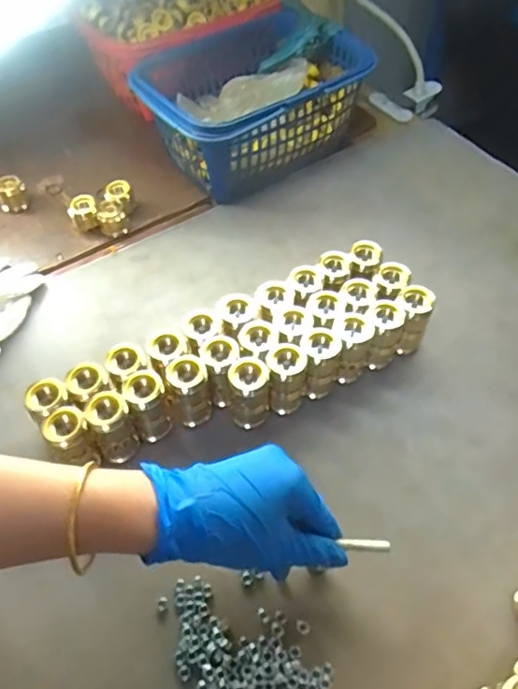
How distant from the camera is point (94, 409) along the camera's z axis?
42.5cm

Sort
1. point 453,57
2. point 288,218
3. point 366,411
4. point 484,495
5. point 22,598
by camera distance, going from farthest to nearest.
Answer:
point 453,57 > point 288,218 > point 366,411 > point 484,495 > point 22,598

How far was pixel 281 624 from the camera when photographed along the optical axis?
0.380m

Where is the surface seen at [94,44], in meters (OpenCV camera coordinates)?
(-0.199, -0.363, 0.684)

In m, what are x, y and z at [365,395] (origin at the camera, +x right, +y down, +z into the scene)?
(0.094, 0.045, 0.498)

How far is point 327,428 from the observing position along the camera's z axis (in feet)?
1.567

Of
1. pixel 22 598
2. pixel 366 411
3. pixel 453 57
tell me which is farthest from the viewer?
pixel 453 57

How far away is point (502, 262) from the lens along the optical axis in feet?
1.897

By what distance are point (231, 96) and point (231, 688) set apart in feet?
1.928

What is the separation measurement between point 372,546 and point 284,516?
0.076 m

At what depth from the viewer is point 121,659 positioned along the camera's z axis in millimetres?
370

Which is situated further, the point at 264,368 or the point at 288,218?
the point at 288,218

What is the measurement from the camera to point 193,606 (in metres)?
0.388

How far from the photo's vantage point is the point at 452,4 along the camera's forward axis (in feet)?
3.937

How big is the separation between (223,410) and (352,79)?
1.237ft

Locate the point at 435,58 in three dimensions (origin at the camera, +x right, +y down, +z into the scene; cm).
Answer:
(40.5, -65.8, 130.9)

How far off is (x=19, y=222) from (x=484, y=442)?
54.2 cm

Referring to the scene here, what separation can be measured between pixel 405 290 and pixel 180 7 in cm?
48.9

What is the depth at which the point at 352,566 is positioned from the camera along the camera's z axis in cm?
40.5

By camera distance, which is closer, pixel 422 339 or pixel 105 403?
pixel 105 403

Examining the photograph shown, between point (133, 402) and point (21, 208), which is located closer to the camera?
point (133, 402)

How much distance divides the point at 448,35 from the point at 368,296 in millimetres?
1059

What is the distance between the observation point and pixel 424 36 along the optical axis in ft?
4.128
